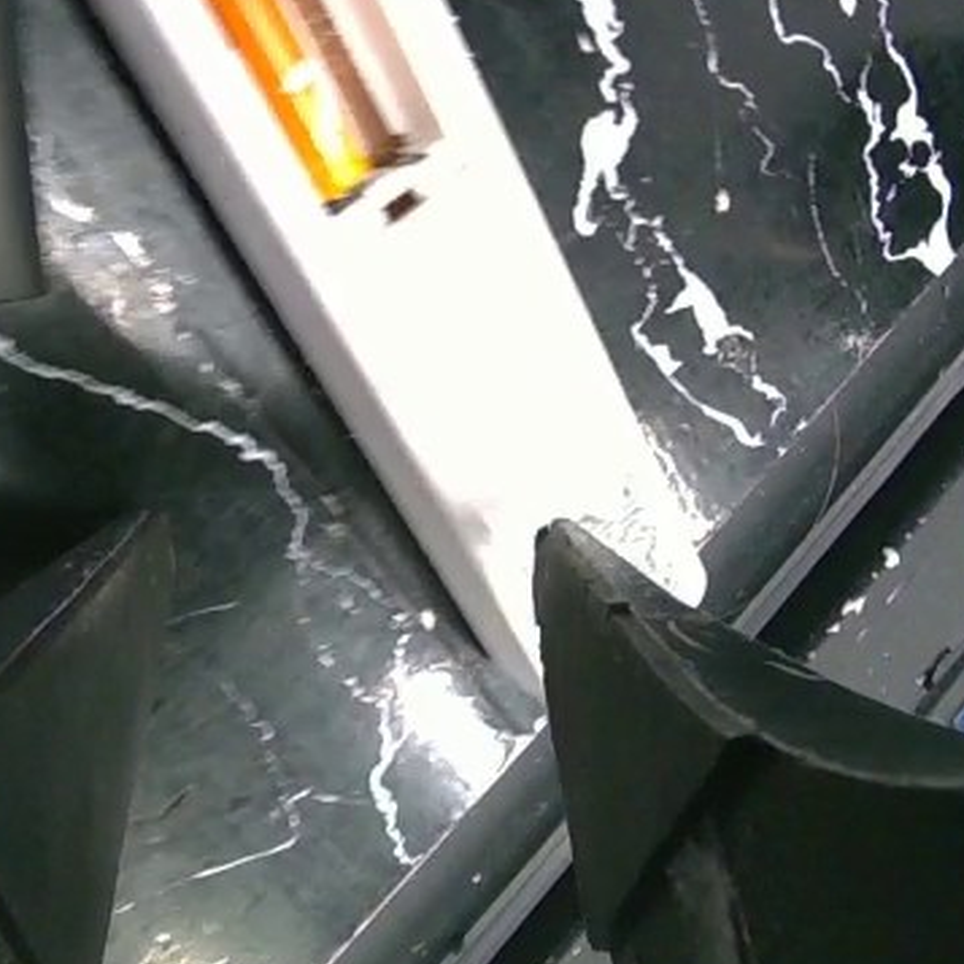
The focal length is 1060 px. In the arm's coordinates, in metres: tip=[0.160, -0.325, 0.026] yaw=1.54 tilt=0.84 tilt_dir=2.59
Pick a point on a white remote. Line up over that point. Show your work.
White remote: at (422, 274)
Where the gripper would land: (293, 513)
Offset right in the image ≈ 0.010 m
Offset up in the image ≈ 0.037 m
Image right, in the arm's axes = (cos(yaw), sin(yaw)) = (cos(1.54), sin(1.54)) = (0.031, 1.000)
Image up, in the arm's axes = (-sin(yaw), cos(yaw)) = (-1.000, 0.031)
Move = offset right × image right + offset up × image up = 0.010 × (0.031, 1.000) + 0.037 × (-1.000, 0.031) = (-0.037, 0.011) m
Goal = tip + move = (0.160, -0.325) + (-0.037, 0.011) = (0.123, -0.314) m
Distance to move = √((-0.037)² + 0.011²) = 0.039 m
Already lined up (within 0.02 m)? 0.039 ≥ 0.02, so no
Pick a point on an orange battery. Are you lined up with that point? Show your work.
Orange battery: at (257, 17)
Where the gripper would land: (293, 513)
Offset right in the image ≈ -0.015 m
Offset up in the image ≈ 0.069 m
Image right, in the arm's axes = (cos(yaw), sin(yaw)) = (cos(1.54), sin(1.54)) = (0.031, 1.000)
Image up, in the arm's axes = (-sin(yaw), cos(yaw)) = (-1.000, 0.031)
Move = offset right × image right + offset up × image up = -0.015 × (0.031, 1.000) + 0.069 × (-1.000, 0.031) = (-0.069, -0.013) m
Goal = tip + move = (0.160, -0.325) + (-0.069, -0.013) = (0.091, -0.338) m
Distance to move = √((-0.069)² + (-0.013)²) = 0.070 m
Lined up (within 0.02 m)? 0.070 ≥ 0.02, so no
